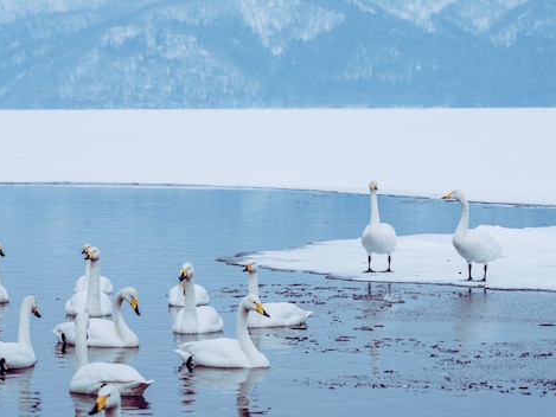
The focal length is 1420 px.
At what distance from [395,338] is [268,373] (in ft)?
8.47

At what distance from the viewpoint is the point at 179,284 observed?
19004mm

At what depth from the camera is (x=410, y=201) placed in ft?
128

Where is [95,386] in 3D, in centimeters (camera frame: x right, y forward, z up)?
(-173, 1347, -169)

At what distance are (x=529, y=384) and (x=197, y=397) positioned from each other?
3.36 m

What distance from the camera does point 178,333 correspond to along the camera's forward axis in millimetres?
17251

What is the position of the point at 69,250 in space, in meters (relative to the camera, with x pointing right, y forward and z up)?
(-3.86, 26.36, -0.78)

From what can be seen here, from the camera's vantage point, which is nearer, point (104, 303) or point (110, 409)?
point (110, 409)

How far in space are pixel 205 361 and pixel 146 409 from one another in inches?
80.5

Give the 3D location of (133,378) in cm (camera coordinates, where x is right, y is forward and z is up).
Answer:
(-137, 1351, -161)

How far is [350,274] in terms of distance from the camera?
22901 mm

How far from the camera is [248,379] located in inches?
576

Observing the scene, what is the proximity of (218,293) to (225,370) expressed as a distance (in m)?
5.76

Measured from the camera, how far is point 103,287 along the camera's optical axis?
20.3 metres

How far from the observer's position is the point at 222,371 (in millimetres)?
15119

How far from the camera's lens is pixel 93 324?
54.6ft

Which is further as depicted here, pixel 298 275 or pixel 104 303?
pixel 298 275

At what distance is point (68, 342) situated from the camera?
1654 centimetres

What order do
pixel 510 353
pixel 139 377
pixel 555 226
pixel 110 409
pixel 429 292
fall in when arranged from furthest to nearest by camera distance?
1. pixel 555 226
2. pixel 429 292
3. pixel 510 353
4. pixel 139 377
5. pixel 110 409

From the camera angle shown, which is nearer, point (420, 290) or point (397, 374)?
point (397, 374)

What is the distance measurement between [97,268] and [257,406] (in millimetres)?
5286

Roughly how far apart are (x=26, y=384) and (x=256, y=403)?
2.50 m

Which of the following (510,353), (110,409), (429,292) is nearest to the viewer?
(110,409)
